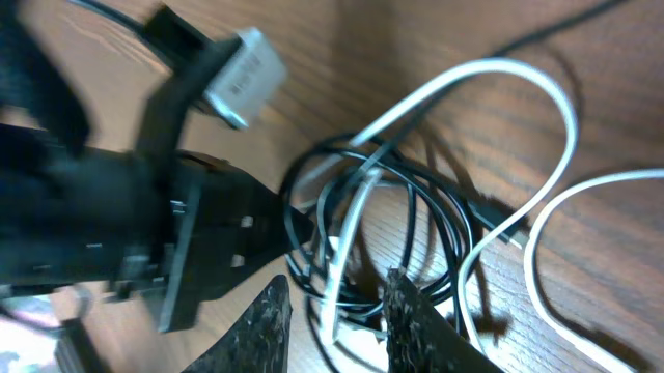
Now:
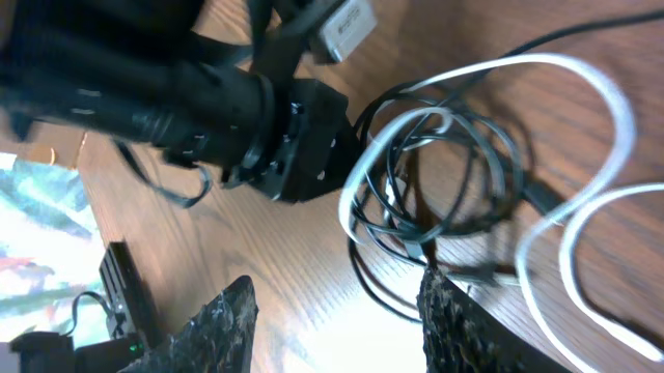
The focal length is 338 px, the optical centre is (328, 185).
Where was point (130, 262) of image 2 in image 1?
[87, 339]
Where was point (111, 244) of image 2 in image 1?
[63, 322]
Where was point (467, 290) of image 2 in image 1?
hidden
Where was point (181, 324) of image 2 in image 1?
out of view
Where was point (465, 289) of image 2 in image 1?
hidden
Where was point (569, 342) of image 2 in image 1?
out of view
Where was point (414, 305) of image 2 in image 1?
on the gripper
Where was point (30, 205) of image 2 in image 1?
out of view
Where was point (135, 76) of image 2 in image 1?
out of view
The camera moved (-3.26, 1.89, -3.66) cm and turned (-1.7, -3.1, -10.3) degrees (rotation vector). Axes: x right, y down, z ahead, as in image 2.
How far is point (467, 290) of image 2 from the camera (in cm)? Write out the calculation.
Same point in image 1: hidden, so can't triangulate
Depth ≈ 22.0 cm
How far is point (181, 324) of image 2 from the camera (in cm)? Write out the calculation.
Same point in image 1: out of view, so can't triangulate
Depth ≈ 42.5 cm
